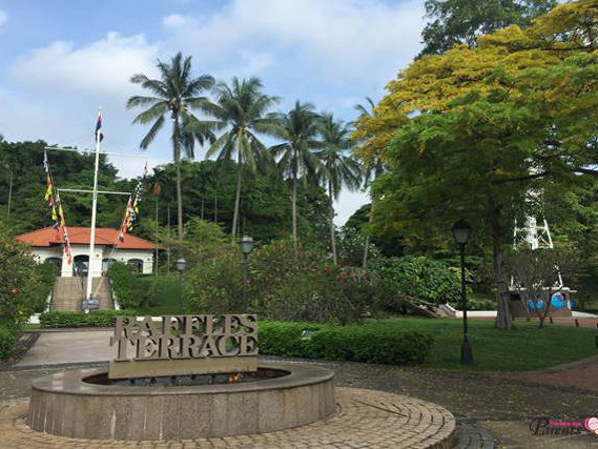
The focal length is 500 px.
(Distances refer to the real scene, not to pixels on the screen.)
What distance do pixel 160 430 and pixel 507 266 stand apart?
808 inches

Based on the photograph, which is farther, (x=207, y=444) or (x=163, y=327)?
(x=163, y=327)

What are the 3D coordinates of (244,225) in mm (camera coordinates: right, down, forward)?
(-5509, 105, 50742)

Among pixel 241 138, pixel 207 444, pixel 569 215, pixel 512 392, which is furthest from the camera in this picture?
pixel 241 138

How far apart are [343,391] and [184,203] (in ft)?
147

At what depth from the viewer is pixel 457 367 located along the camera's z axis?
1197cm

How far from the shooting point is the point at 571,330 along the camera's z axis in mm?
21803

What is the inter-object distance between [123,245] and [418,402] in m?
40.3

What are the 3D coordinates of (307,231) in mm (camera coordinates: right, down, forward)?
(799, 705, 48484)

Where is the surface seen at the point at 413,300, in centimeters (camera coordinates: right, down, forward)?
(726, 480, 3213)

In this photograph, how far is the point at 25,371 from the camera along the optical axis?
39.9 feet

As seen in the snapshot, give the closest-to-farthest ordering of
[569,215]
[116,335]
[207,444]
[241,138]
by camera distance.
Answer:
[207,444], [116,335], [569,215], [241,138]

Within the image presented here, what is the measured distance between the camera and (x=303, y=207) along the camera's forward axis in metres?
56.9

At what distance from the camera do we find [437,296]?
33221 mm

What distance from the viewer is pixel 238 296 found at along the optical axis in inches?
758

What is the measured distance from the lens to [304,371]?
24.5ft

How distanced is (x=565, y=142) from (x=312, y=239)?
1405 inches

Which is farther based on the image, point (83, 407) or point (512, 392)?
point (512, 392)

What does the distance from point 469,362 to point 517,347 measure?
4.27m

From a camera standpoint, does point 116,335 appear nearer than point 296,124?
Yes

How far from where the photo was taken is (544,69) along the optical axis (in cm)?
820

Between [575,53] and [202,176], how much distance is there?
148 feet

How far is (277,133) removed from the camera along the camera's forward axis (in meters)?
37.7
